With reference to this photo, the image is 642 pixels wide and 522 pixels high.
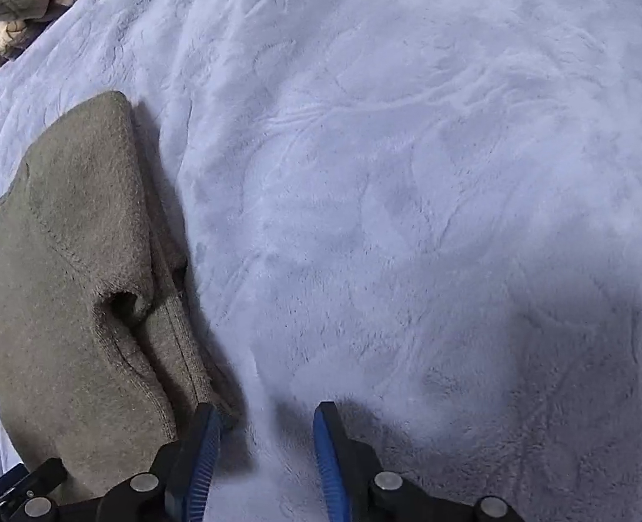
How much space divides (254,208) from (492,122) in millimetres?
116

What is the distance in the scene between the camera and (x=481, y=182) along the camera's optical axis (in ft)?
0.429

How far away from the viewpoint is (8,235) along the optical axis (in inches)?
8.64

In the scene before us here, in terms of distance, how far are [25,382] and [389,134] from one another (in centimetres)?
27.7

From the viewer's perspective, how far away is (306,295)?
0.503 ft

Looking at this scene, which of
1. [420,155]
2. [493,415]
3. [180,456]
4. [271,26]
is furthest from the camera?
[271,26]

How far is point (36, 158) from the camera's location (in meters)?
0.208

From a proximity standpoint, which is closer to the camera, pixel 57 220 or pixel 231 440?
pixel 231 440

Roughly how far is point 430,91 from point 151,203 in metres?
0.156

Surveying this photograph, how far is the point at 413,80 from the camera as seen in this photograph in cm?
14.4

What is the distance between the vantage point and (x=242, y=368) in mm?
159

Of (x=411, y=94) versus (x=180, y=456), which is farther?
(x=411, y=94)

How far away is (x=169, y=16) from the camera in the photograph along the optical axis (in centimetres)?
21.7

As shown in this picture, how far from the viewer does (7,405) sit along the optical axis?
190 millimetres

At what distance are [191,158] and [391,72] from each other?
0.388 ft

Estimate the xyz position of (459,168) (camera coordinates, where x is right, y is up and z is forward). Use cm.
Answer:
(5.6, 3.8, 13.5)

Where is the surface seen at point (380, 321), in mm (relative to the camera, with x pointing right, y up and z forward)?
(23, -23, 139)

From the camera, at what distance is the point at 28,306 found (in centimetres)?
19.2

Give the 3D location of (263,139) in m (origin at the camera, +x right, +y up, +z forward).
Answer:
(-0.027, 0.062, 0.174)

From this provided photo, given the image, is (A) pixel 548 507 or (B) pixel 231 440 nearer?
(A) pixel 548 507

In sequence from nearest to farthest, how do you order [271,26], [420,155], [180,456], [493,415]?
[180,456], [493,415], [420,155], [271,26]

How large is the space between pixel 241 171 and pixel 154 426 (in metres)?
0.133

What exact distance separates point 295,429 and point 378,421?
1.47 inches
